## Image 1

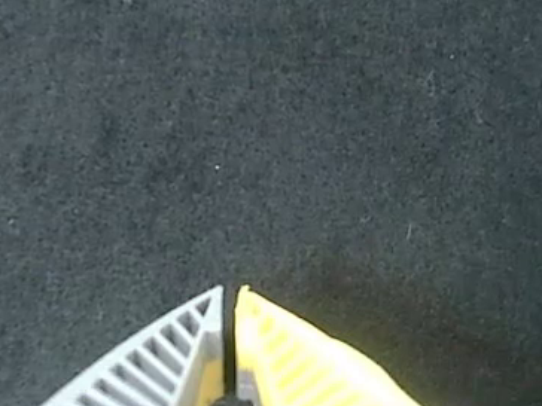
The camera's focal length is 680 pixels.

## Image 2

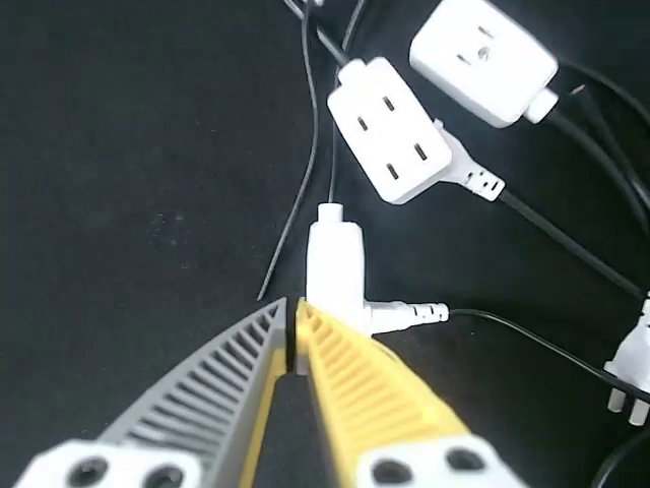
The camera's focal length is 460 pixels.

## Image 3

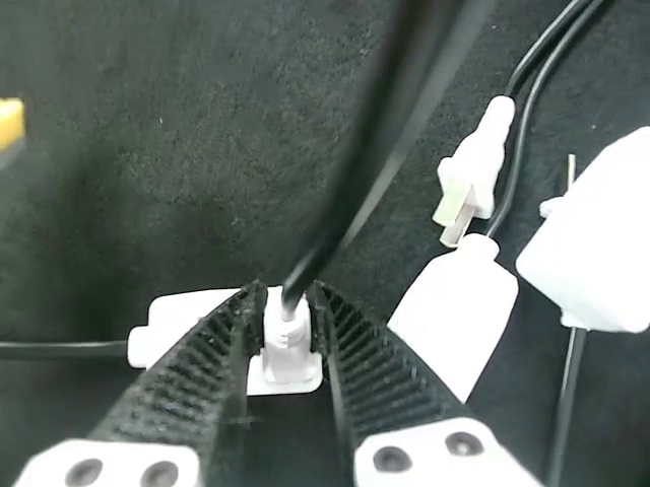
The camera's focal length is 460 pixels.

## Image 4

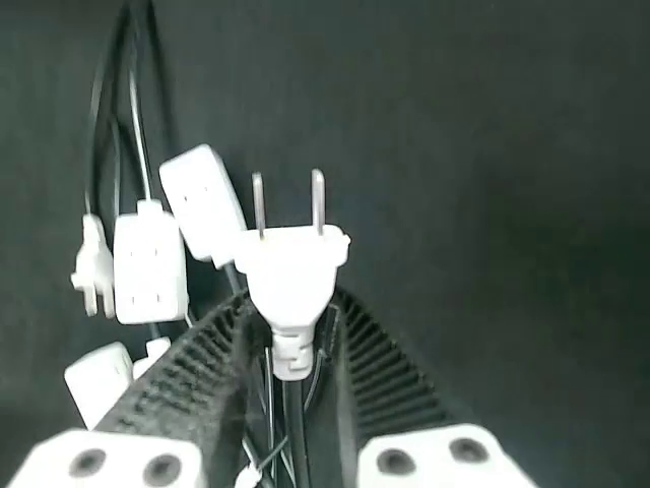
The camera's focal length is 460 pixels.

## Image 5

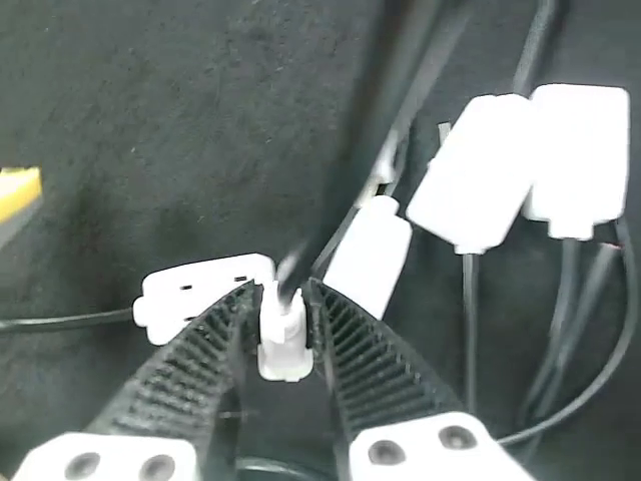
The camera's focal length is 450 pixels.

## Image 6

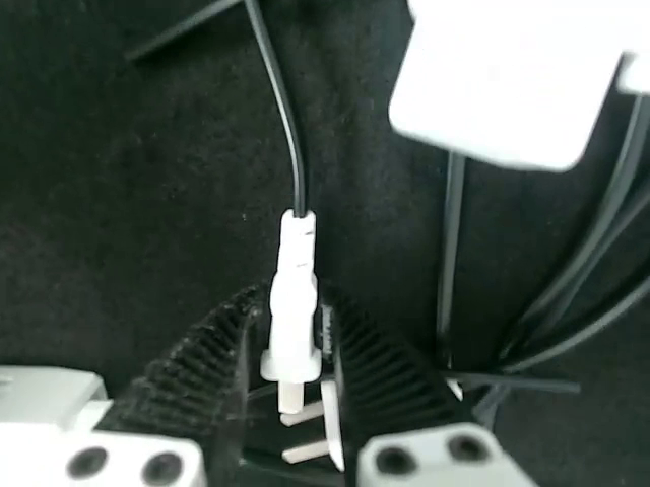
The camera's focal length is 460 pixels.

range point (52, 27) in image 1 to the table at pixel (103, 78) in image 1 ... 2 centimetres
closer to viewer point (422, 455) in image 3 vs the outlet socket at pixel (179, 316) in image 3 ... Point (422, 455) in image 3
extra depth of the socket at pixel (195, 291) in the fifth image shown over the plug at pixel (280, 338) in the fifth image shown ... 4 centimetres
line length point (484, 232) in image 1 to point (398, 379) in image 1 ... 4 centimetres
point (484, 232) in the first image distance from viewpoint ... 15 centimetres
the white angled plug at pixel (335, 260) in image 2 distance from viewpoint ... 17 centimetres
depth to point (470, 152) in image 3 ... 13 centimetres
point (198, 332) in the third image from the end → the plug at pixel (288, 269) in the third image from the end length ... 3 centimetres
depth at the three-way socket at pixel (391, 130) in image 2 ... 17 centimetres
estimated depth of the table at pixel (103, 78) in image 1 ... 16 centimetres
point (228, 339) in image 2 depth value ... 11 centimetres
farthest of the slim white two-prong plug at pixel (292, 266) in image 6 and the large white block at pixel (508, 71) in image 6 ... The slim white two-prong plug
